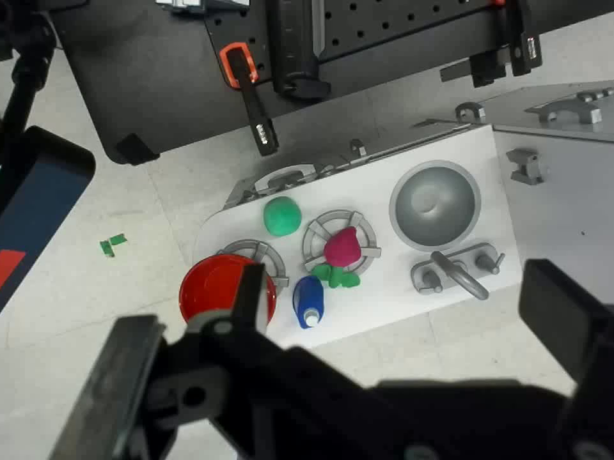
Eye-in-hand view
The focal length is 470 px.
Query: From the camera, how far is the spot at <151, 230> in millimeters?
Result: roughly 1291 millimetres
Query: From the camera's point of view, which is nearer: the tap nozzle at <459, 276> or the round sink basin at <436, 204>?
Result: the tap nozzle
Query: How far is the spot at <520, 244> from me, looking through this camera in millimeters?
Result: roughly 884 millimetres
